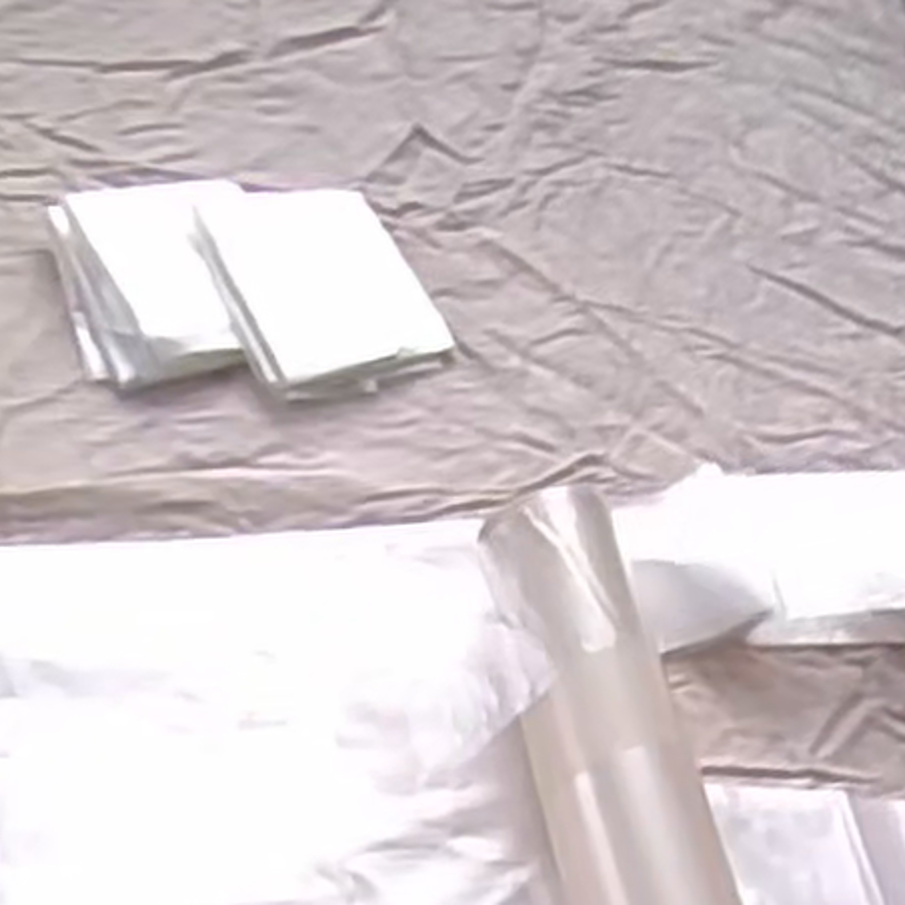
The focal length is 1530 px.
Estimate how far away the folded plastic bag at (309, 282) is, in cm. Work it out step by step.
Edge pixels: (280, 191), (370, 391)
Actual size ≈ 7.5 cm
Size in the image = √((370 − 280)² + (391 − 191)²) = 219 px
Distance = focal length × actual size ÷ size in the image = 1530 × 7.5 ÷ 219 = 52.4 cm
